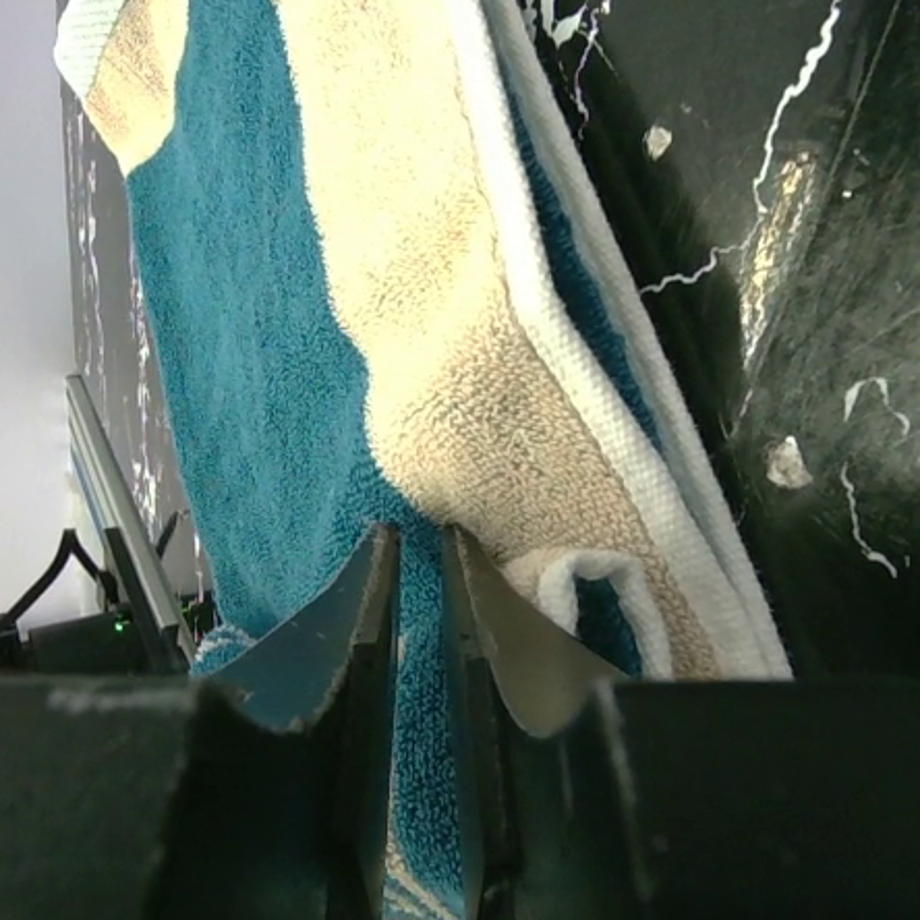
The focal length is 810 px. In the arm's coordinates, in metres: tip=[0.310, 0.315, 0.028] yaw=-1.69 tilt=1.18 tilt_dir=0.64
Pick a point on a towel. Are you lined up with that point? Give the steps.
Towel: at (400, 330)
Going straight down, the gripper lands at: (505, 529)
Offset right in the picture ~ -0.001 m
Offset up in the picture ~ 0.038 m
Picture right, in the arm's axes = (cos(yaw), sin(yaw)) = (cos(-1.69), sin(-1.69)) = (-0.119, -0.993)
Picture up, in the arm's axes = (-sin(yaw), cos(yaw)) = (0.993, -0.119)
Move = offset right * picture right + offset up * picture up = -0.001 * (-0.119, -0.993) + 0.038 * (0.993, -0.119) = (0.038, -0.004) m
New position = tip + move = (0.310, 0.315) + (0.038, -0.004) = (0.348, 0.311) m
Distance to move = sqrt(0.038**2 + (-0.004)**2) = 0.038 m
Lined up (within 0.02 m)? 0.038 >= 0.02, so no
